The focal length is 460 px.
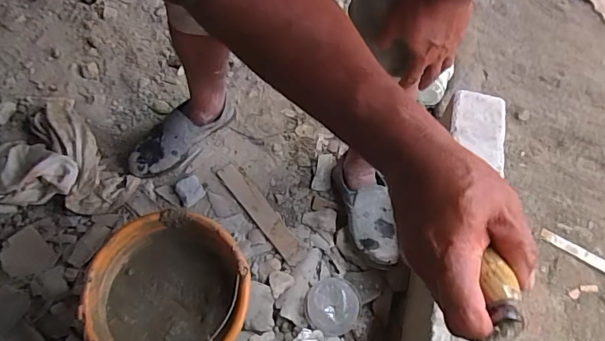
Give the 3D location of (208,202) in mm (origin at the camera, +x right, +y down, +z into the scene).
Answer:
(-197, 66, 952)

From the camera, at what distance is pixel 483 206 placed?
0.931 feet

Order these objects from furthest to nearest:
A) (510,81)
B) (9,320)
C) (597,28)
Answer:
(597,28) > (510,81) > (9,320)

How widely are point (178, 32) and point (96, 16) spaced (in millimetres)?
530

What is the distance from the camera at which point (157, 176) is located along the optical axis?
0.971 meters

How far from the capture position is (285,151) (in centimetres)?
103.2

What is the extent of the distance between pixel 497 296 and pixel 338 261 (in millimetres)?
643

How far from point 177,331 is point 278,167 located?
0.420 m

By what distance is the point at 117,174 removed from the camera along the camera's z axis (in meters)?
0.956

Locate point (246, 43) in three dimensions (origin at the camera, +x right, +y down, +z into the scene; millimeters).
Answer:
(-46, -103, 369)

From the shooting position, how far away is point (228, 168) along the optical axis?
0.997 metres

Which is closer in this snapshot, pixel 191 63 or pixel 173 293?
pixel 173 293

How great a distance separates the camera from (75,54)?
1110 mm

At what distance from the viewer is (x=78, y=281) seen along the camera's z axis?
85.0cm

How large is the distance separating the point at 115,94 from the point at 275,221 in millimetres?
494

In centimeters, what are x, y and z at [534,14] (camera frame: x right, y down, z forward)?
(67.9, -45.7, 133.3)

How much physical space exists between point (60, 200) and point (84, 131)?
0.499ft

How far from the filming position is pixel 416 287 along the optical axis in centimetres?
78.8

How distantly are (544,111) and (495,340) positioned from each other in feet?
3.482

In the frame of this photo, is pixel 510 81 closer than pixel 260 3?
No

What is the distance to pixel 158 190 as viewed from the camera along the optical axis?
0.956m

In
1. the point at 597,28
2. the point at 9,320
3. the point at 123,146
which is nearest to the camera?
the point at 9,320

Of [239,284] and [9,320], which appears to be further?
[9,320]
